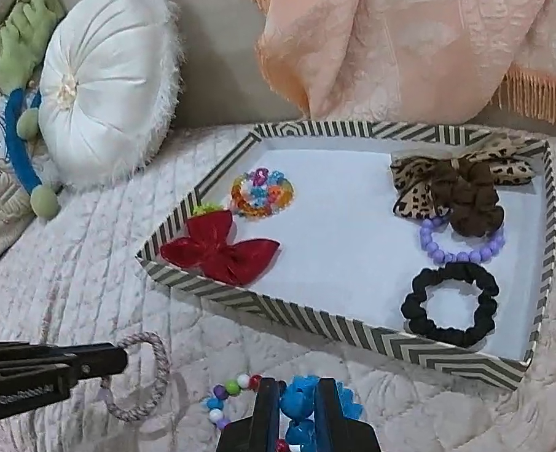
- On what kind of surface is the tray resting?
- The tray is resting on a light-coloured quilted fabric cover.
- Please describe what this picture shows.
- The picture shows a tray with a striped rim holding hair accessories and beaded bracelets, with further accessories lying outside it near dark gripper parts.
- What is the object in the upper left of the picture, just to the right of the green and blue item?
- A round white cushion
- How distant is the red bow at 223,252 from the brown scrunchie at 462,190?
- 7.9 in
